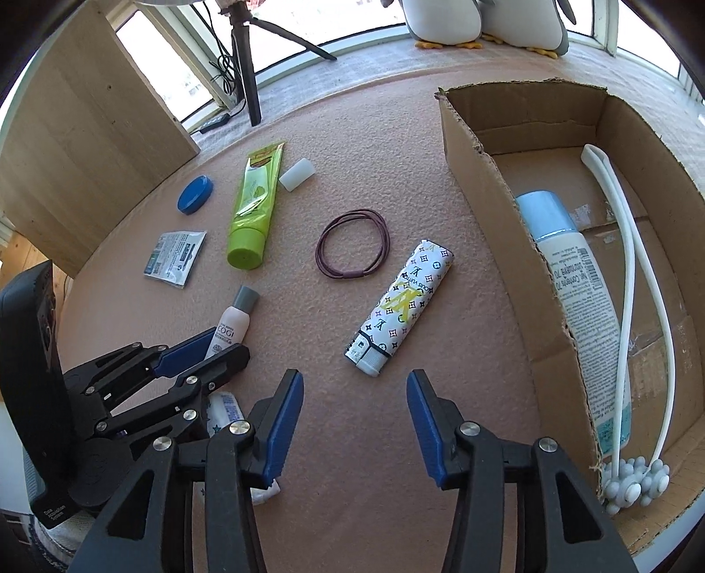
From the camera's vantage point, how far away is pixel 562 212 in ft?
0.346

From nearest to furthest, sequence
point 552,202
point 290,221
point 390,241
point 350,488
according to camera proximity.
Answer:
point 552,202 → point 350,488 → point 390,241 → point 290,221

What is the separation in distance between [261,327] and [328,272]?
59 millimetres

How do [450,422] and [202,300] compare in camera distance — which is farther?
[202,300]

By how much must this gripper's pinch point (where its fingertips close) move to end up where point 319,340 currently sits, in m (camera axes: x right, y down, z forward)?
(-0.022, -0.015, 0.033)

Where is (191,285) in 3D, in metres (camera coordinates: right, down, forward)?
(-0.149, -0.019, 0.217)

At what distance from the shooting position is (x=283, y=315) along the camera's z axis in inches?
6.90

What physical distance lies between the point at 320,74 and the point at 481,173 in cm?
36.8

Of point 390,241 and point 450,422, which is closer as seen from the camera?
point 450,422

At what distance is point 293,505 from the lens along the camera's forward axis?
0.133 m

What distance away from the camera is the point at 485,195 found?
116 millimetres

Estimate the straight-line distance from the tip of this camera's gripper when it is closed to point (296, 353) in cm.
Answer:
5.1

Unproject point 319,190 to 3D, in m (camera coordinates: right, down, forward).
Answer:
(-0.027, -0.092, 0.203)

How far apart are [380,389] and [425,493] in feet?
0.213

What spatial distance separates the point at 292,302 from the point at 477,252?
121 millimetres

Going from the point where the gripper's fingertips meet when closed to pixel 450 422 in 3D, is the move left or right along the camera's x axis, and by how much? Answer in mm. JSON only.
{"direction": "right", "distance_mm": 31}

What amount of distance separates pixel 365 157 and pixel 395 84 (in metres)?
0.141

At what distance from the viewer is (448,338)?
14.0 cm

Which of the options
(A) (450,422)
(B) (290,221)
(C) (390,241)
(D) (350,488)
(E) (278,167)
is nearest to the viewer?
(A) (450,422)

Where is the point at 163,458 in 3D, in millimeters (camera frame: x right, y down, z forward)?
(-55, 44, 55)

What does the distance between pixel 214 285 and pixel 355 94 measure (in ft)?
0.849

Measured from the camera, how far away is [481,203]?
128 mm

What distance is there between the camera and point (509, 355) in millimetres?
127

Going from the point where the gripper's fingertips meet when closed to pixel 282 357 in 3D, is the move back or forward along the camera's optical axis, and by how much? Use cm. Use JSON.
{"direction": "forward", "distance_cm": 3.7}

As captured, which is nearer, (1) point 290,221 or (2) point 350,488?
(2) point 350,488

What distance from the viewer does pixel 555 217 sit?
104 millimetres

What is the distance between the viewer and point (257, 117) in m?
0.282
